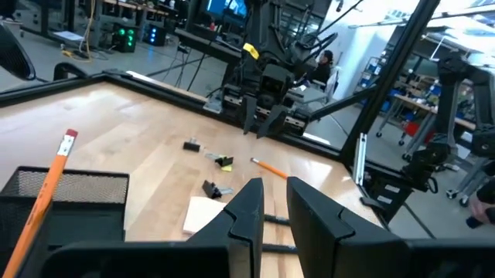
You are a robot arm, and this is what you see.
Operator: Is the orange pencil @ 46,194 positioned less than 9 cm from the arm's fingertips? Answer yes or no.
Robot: No
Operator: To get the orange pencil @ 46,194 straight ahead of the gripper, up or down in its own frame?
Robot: Down
